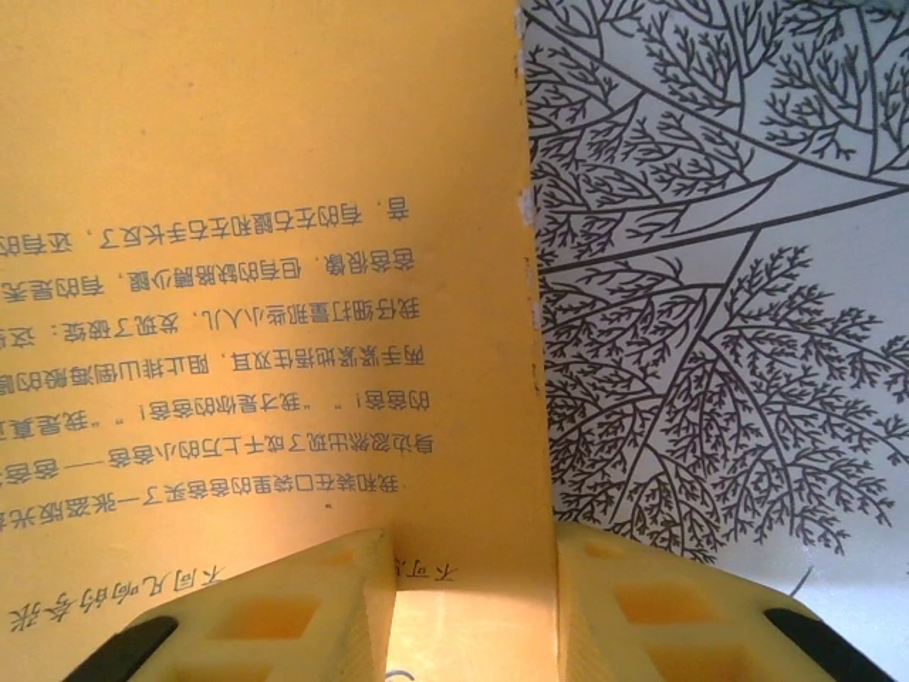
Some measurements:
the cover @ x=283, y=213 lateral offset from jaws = 2.7 cm to the left
